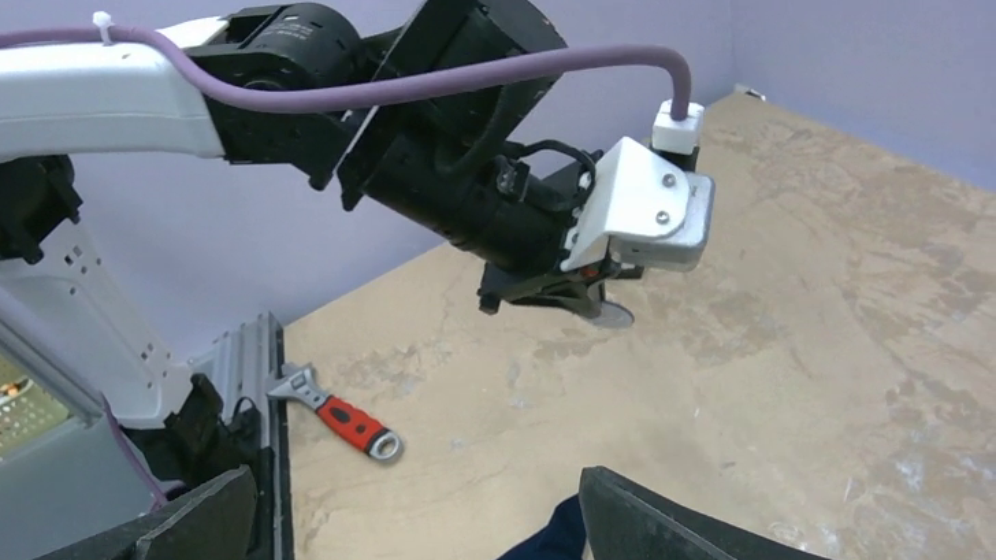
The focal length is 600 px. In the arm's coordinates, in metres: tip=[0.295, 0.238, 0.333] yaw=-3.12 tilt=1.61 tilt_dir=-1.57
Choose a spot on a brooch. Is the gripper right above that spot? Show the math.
Brooch: at (609, 316)
Going straight down, the gripper lands: below the image
Error right in the image ~ 0.070 m
Error up in the image ~ 0.253 m
Image right, in the arm's axes = (cos(yaw), sin(yaw)) = (cos(-3.12), sin(-3.12)) = (-1.000, -0.022)
Image up, in the arm's axes = (-sin(yaw), cos(yaw)) = (0.022, -1.000)
Move = error right * image right + error up * image up = 0.070 * (-1.000, -0.022) + 0.253 * (0.022, -1.000) = (-0.064, -0.255) m
Target = tip + move = (0.295, 0.238) + (-0.064, -0.255) = (0.231, -0.017) m
Distance to move = sqrt((-0.064)**2 + (-0.255)**2) = 0.263 m
Lined up (within 0.02 m)? 0.263 >= 0.02, so no
